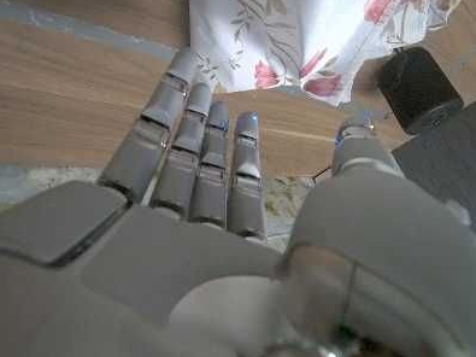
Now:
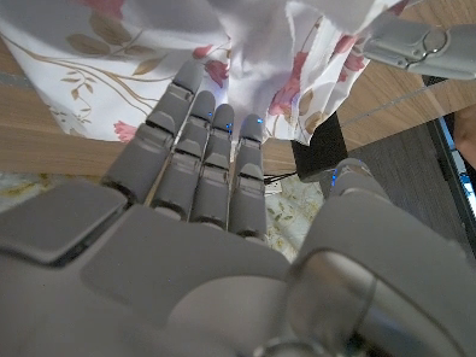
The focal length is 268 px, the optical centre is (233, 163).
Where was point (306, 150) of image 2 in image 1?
[409, 94]
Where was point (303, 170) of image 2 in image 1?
[409, 116]
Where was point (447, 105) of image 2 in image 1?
out of view
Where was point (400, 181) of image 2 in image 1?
out of view
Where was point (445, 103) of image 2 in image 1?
out of view
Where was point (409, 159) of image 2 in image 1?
out of view
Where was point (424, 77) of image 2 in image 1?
out of view
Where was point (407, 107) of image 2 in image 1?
out of view
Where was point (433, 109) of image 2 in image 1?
out of view
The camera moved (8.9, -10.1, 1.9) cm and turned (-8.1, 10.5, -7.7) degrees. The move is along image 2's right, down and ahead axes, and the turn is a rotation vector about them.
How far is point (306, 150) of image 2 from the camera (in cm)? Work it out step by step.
Same point in image 1: (409, 94)
Lens distortion: small, but non-square pixels can throw off triangulation
Estimated depth ≈ 40.2 cm
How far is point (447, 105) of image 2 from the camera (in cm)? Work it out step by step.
Same point in image 1: out of view, so can't triangulate
Estimated depth ≈ 52.9 cm
